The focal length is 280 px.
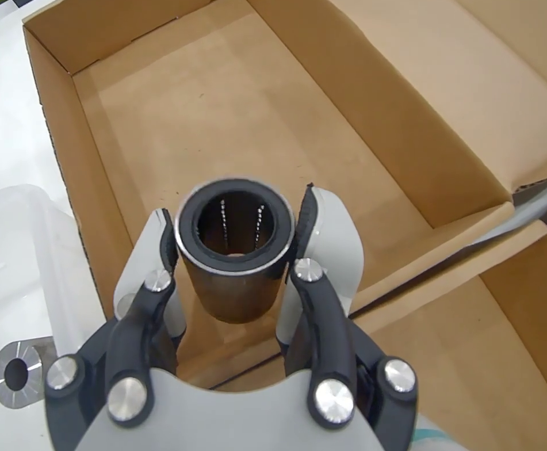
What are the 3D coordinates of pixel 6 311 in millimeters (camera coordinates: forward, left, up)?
(199, 219, -72)

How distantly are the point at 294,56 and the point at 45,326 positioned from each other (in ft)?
1.01

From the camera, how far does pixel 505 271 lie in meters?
0.17

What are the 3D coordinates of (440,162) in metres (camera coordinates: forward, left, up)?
(0.165, -0.096, 0.037)

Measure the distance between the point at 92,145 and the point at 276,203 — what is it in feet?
0.64

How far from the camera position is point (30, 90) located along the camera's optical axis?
258mm

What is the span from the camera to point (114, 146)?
0.736ft

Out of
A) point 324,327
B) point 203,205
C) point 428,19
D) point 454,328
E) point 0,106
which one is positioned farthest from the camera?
point 0,106

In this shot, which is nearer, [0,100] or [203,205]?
[203,205]

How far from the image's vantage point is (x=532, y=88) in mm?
230

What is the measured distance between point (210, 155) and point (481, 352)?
23.1cm

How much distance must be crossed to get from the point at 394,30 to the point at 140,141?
8.35 inches

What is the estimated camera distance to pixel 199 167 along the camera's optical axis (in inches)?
8.58

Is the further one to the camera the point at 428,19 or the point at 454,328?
the point at 428,19

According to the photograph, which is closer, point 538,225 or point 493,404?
point 538,225

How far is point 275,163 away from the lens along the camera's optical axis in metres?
0.22

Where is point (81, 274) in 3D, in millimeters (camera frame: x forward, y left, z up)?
(132, 99, -25)

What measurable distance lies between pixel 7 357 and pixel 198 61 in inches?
10.70

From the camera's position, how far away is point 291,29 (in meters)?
0.23

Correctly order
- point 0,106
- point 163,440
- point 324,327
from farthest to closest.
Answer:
point 0,106, point 324,327, point 163,440

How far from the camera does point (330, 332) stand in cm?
7.4

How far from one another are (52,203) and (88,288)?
0.157 ft

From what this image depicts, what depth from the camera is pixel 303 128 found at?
0.22 meters
